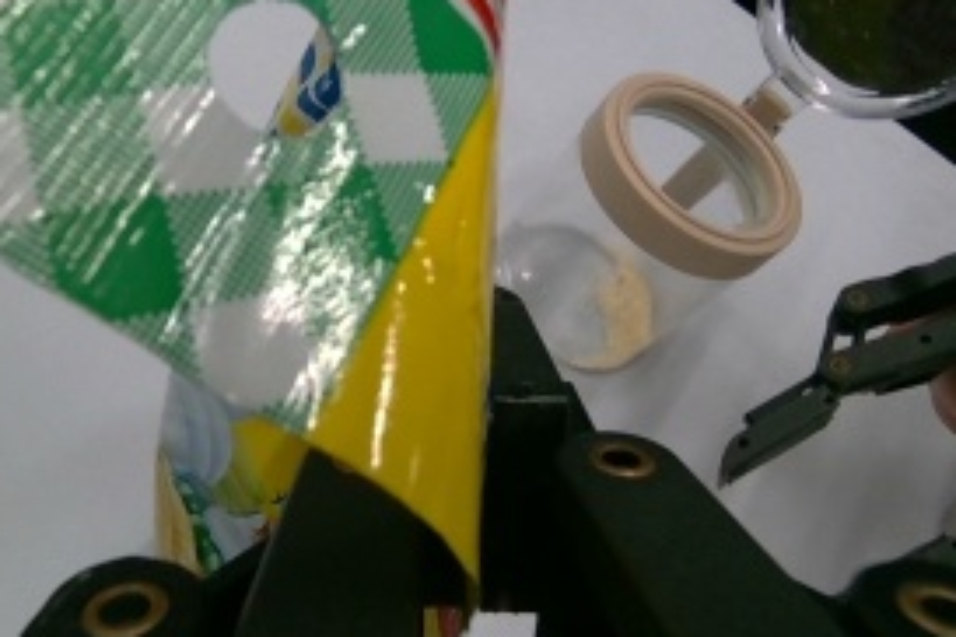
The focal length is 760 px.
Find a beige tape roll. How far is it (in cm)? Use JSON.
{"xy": [709, 250], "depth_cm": 24.5}
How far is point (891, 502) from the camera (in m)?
0.34
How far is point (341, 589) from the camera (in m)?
0.06
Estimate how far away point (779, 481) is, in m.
0.33
